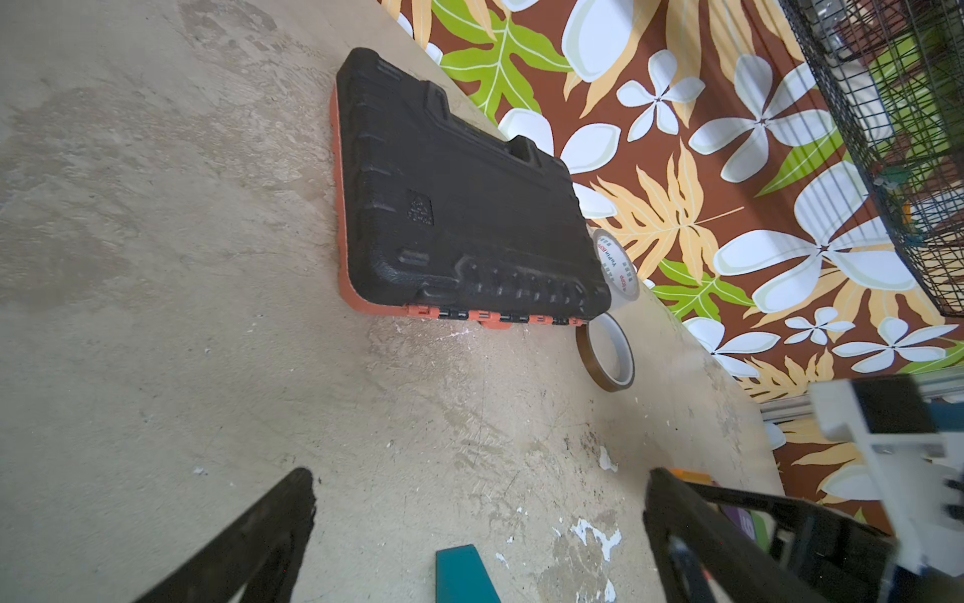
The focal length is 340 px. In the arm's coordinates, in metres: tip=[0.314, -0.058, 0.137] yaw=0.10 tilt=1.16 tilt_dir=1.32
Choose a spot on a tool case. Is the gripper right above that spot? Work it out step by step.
Tool case: at (463, 235)
Going straight down, the gripper lands at: (324, 512)
Error right in the image ≈ 0.039 m
Error up in the image ≈ 0.158 m
Image right, in the arm's axes = (cos(yaw), sin(yaw)) = (cos(0.10), sin(0.10)) = (0.995, 0.100)
Image up, in the arm's axes = (-sin(yaw), cos(yaw)) = (-0.100, 0.995)
Move = error right × image right + error up × image up = 0.039 × (0.995, 0.100) + 0.158 × (-0.100, 0.995) = (0.023, 0.161) m
New position = tip + move = (0.314, -0.058) + (0.023, 0.161) = (0.337, 0.103) m
Distance to move = √(0.023² + 0.161²) = 0.163 m
Lined up (within 0.02 m)? 0.163 ≥ 0.02, so no
